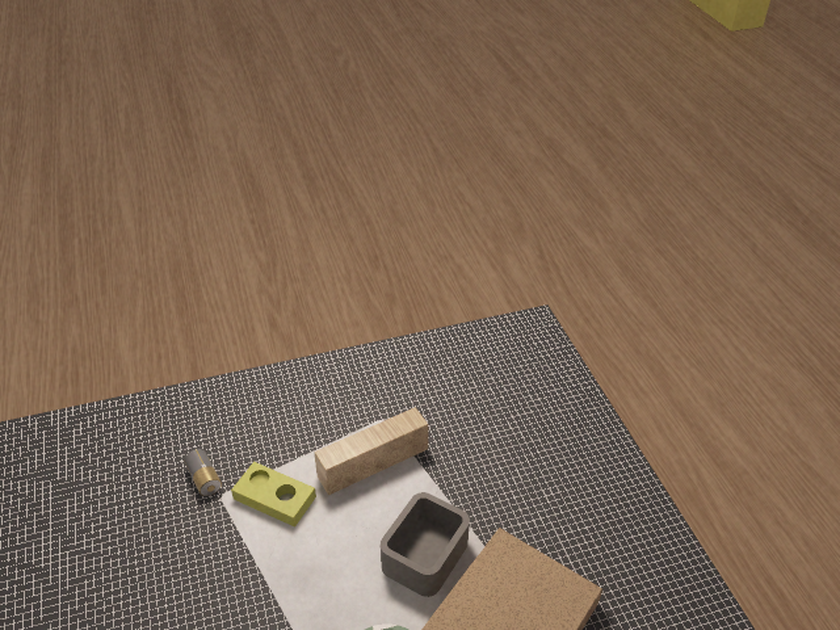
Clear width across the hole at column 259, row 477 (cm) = 2.2
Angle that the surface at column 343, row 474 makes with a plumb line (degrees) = 0
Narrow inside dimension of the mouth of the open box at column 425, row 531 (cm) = 5.4
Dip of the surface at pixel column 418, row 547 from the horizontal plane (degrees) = 0
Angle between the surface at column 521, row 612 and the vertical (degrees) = 90
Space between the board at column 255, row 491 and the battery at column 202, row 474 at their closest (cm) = 1.8
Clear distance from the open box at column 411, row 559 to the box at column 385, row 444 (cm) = 7.4
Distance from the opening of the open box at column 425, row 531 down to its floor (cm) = 3.5
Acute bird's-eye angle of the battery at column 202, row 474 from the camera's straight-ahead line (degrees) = 32
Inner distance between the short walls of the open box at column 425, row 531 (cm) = 7.2
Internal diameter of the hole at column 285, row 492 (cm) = 2.2
